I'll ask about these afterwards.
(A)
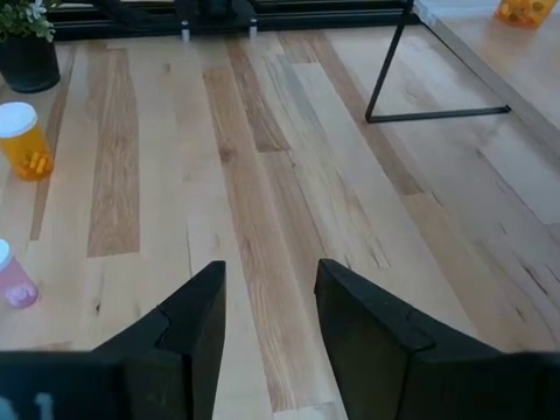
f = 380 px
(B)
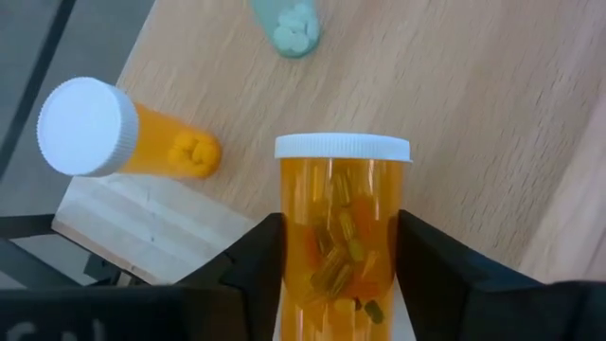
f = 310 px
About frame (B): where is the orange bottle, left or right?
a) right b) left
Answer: b)
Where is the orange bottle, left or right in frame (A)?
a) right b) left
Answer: b)
